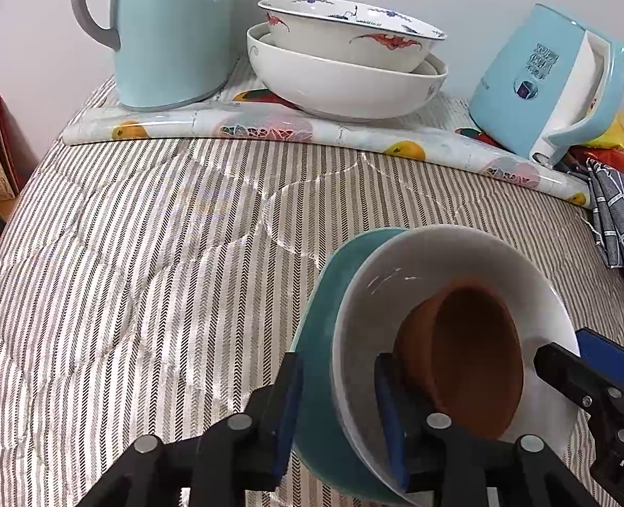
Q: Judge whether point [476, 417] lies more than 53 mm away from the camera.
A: Yes.
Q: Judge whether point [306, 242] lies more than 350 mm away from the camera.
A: No.
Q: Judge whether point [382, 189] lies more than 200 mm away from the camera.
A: Yes.
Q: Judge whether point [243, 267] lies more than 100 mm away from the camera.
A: Yes.
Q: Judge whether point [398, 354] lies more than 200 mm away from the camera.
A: No.
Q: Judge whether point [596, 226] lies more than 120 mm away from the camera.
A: Yes.
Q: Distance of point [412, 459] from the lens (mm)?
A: Approximately 60 mm.
